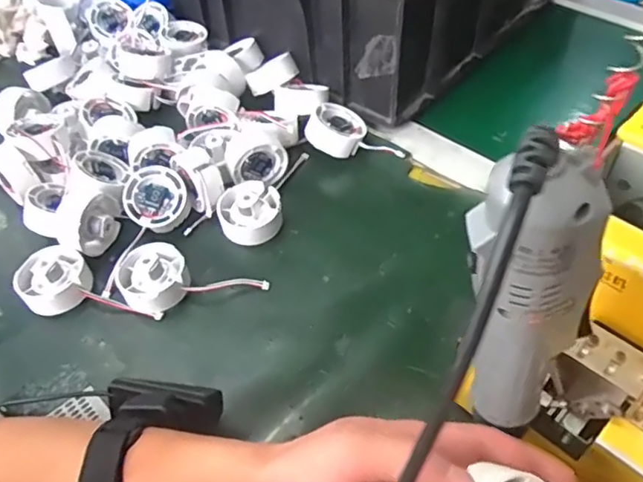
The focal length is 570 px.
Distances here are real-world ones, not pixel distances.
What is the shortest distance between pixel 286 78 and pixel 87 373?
13.62 inches

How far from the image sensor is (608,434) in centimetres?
30.0

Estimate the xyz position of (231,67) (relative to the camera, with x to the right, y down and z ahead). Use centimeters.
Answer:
(-9.3, -17.9, 58.9)

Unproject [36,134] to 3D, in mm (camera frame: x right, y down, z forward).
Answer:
(-267, -100, 529)

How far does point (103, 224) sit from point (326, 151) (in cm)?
20.9

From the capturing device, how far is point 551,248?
0.185m

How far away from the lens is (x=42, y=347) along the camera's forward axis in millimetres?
440

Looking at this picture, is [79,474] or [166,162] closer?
[79,474]

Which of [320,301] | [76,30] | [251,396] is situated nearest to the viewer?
[251,396]

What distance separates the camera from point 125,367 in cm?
42.6

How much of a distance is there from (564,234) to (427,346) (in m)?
0.245

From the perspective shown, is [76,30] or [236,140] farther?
[76,30]

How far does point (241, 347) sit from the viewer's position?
0.420 meters

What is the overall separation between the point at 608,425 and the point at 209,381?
246 millimetres

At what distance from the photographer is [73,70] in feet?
2.142

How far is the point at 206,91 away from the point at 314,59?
0.116 m

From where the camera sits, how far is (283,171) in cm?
54.1

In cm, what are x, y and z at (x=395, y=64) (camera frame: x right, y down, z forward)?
(6.8, -16.1, 52.6)

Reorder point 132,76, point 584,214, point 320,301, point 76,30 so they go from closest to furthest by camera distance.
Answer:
point 584,214, point 320,301, point 132,76, point 76,30

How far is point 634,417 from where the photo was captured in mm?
299

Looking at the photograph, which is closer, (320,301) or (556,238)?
(556,238)

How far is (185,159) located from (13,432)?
10.41 inches

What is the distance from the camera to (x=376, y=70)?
0.542m
